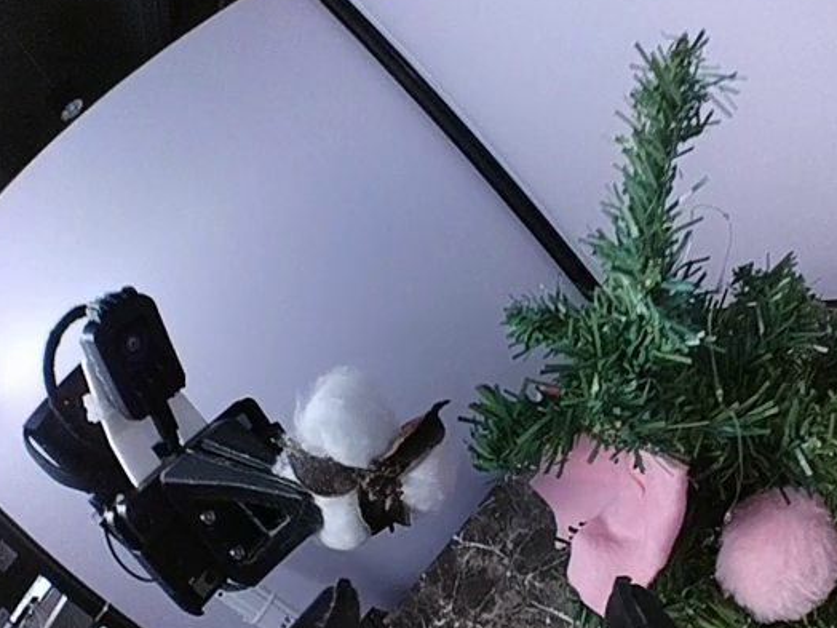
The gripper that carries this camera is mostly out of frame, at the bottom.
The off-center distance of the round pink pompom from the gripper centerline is 11.1 cm to the right.
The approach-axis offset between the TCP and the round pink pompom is 5.6 cm.
